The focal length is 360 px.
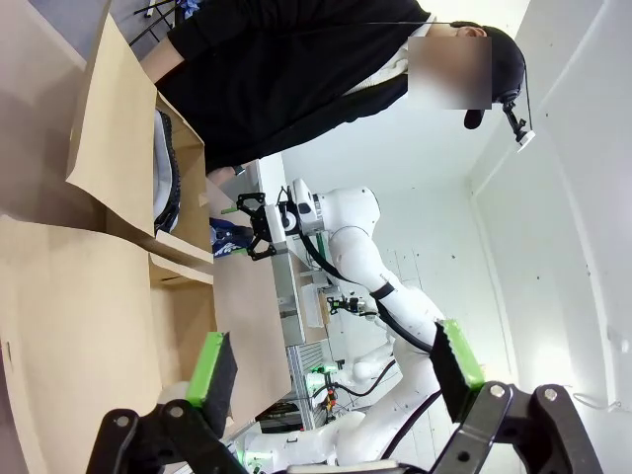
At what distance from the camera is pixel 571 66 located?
1779 mm

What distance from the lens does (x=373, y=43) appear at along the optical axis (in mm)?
668

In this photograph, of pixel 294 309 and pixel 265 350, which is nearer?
pixel 265 350

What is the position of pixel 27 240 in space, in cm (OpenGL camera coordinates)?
(-24.9, 0.2, -23.8)

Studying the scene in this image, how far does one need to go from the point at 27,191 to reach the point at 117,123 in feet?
0.42

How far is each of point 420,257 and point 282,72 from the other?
127.86 inches

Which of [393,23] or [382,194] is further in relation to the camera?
[382,194]

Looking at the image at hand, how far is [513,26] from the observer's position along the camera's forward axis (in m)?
2.17

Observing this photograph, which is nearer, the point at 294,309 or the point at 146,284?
the point at 146,284

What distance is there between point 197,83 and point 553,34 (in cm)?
251.7

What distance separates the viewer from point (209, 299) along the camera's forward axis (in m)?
0.57

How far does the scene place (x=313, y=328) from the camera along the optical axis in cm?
221.9

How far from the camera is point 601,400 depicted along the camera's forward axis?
1716 millimetres

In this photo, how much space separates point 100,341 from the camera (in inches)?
11.32

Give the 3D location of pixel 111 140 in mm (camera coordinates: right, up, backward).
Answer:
(-214, 106, -322)

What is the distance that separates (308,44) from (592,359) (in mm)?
2625

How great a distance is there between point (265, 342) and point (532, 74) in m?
2.77

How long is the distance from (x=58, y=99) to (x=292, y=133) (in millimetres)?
554

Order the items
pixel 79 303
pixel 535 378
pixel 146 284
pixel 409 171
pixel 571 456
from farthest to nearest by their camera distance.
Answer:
pixel 409 171 → pixel 535 378 → pixel 146 284 → pixel 79 303 → pixel 571 456

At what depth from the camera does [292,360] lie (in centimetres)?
188.3

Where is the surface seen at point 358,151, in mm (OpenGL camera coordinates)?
(410, 859, -3308)

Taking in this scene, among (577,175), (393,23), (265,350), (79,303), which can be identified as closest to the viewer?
(79,303)

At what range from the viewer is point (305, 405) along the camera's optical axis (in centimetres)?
179.2
